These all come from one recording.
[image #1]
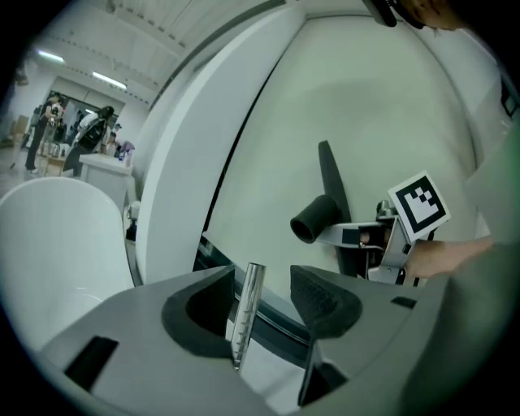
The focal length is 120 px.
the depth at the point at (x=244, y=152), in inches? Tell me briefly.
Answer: Approximately 16.6 in.
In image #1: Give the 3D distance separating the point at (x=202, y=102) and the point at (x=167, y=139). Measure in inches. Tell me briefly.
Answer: About 6.1 in apart.
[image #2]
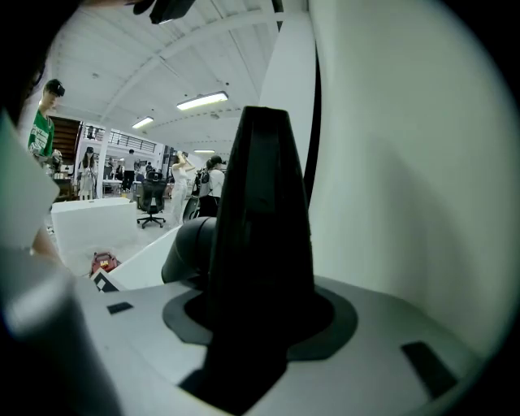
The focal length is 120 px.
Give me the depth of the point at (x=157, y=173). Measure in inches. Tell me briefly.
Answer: About 80.3 in from the camera.
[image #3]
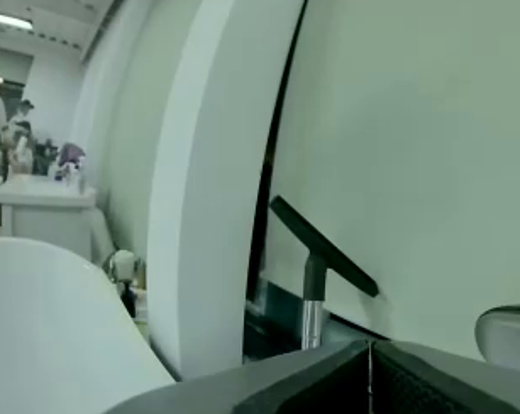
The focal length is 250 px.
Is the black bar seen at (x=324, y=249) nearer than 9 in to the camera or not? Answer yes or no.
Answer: no
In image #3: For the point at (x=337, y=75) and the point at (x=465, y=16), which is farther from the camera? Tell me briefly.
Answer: The farther one is the point at (x=337, y=75).
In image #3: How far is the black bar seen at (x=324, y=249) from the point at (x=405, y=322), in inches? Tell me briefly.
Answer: 8.7 in
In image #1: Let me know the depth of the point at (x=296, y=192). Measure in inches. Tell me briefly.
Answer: Somewhere near 12.1 in.
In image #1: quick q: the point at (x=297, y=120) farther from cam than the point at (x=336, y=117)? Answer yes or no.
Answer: yes
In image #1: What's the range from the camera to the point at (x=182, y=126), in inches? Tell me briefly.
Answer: The camera is 10.8 in from the point at (x=182, y=126).
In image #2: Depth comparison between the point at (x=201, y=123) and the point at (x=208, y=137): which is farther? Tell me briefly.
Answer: The point at (x=208, y=137) is farther.
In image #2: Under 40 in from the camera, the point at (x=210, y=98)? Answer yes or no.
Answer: no
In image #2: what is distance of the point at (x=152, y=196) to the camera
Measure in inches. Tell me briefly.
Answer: Approximately 83.1 in.
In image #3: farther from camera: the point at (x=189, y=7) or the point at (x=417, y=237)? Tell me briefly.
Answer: The more distant is the point at (x=189, y=7).
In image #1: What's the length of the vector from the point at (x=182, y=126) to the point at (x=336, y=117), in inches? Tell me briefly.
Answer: 16.9 in
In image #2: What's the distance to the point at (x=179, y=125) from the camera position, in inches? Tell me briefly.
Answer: I'd estimate 132.9 in.
